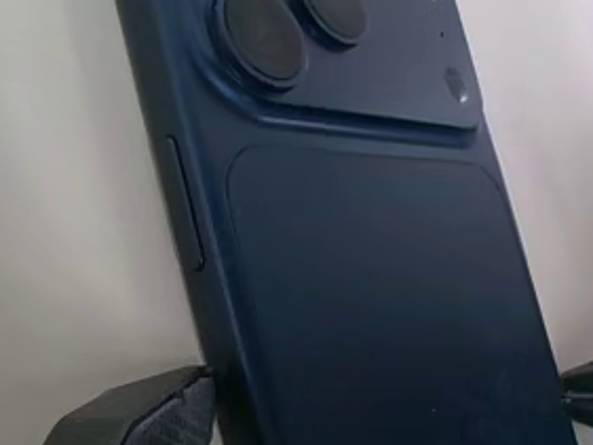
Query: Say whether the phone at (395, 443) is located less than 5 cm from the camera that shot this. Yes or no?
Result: No
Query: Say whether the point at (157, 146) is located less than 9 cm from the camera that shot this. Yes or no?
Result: No
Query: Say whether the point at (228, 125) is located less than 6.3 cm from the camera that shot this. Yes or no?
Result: No
